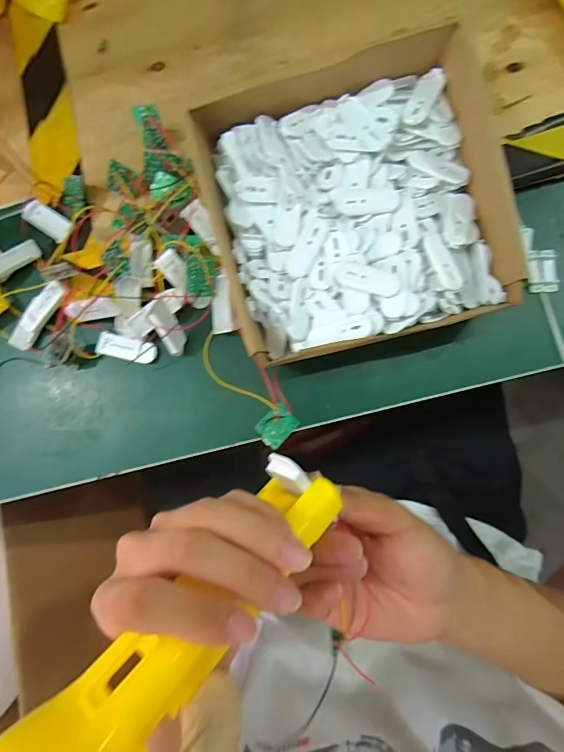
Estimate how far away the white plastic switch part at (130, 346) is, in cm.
37.6
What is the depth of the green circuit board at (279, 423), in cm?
34.7
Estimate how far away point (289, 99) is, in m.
0.297
